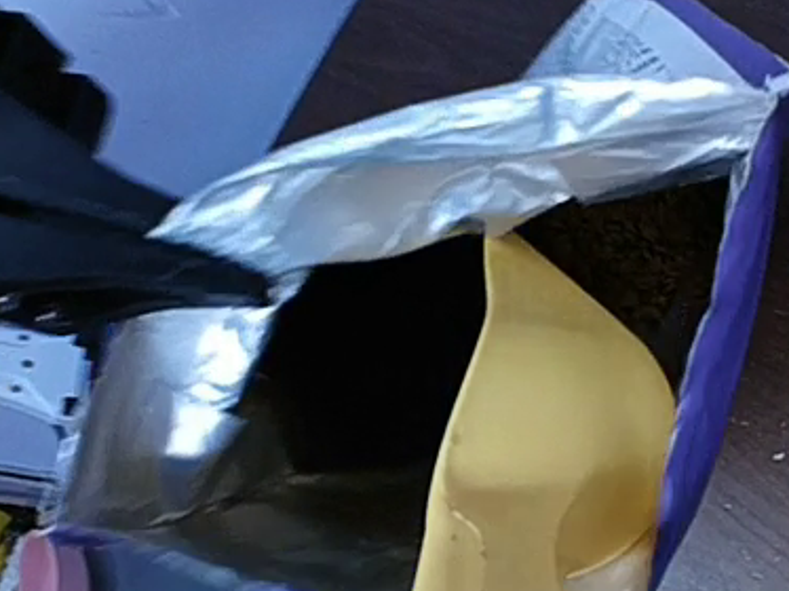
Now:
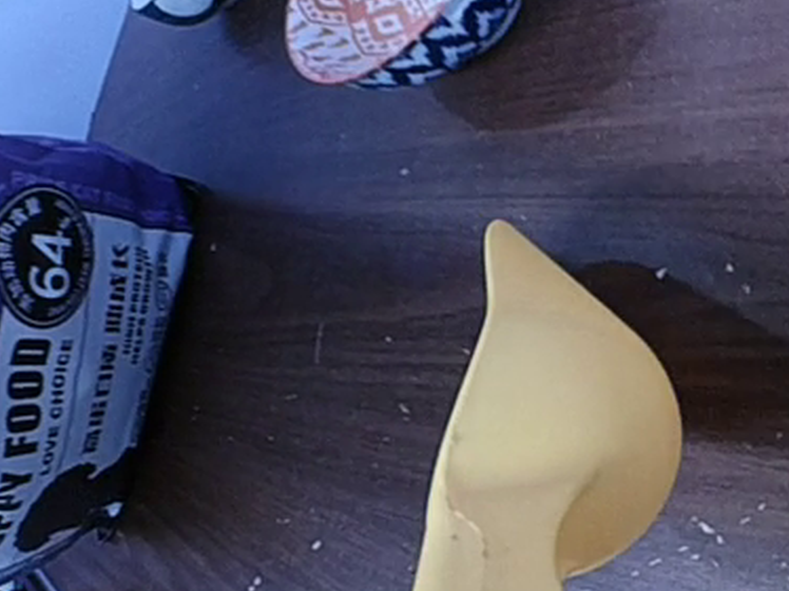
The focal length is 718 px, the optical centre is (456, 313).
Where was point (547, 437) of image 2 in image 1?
moved
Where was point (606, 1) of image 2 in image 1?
out of view
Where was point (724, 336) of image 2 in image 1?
out of view
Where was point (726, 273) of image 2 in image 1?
out of view
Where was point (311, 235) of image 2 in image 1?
out of view
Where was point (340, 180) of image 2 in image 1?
out of view
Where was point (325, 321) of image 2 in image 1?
out of view
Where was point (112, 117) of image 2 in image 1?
out of view
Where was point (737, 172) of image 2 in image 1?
out of view
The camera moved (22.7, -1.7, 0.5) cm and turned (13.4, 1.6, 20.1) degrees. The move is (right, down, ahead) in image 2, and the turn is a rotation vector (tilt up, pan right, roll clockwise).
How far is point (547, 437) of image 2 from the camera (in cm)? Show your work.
In image 1: it moved, so can't triangulate
Estimated depth ≈ 12.0 cm
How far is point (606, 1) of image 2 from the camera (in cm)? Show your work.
In image 1: out of view, so can't triangulate
Estimated depth ≈ 24.1 cm
